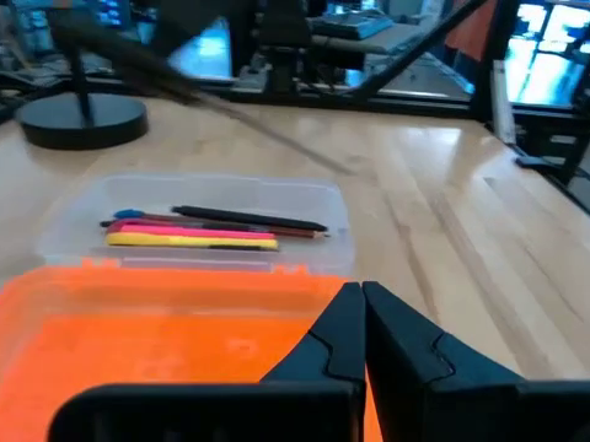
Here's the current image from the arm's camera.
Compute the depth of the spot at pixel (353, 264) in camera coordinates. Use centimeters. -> around 34.6 centimeters
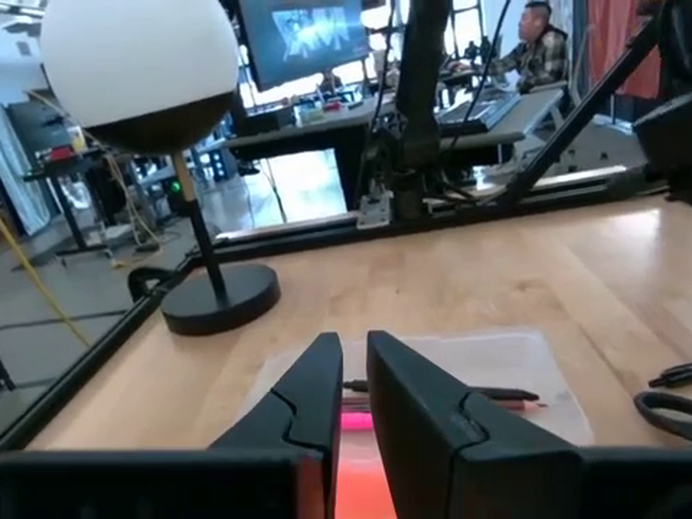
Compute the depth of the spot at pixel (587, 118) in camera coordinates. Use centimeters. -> around 66.6 centimeters
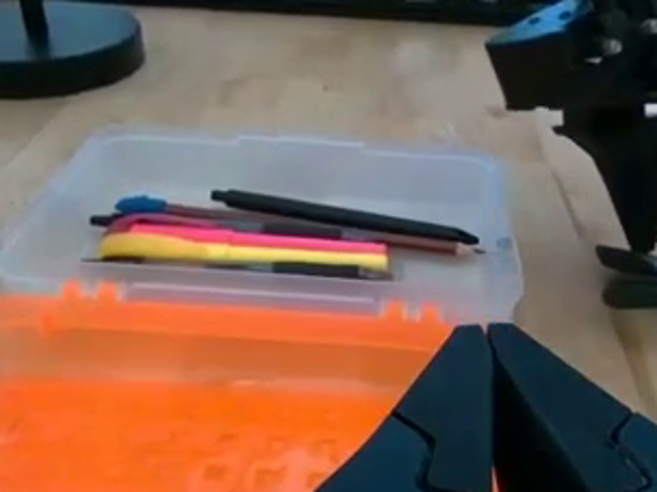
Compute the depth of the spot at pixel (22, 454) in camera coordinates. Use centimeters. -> around 26.8 centimeters
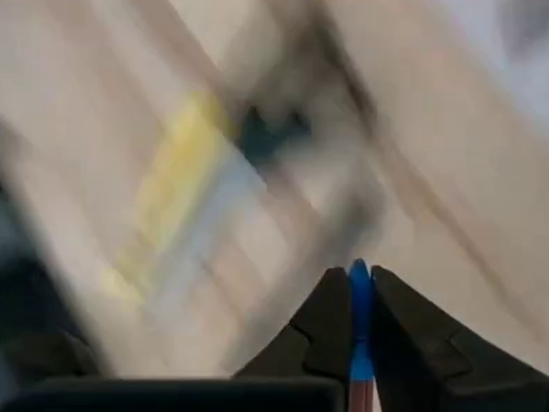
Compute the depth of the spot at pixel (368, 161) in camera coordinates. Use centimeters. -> around 19.2 centimeters
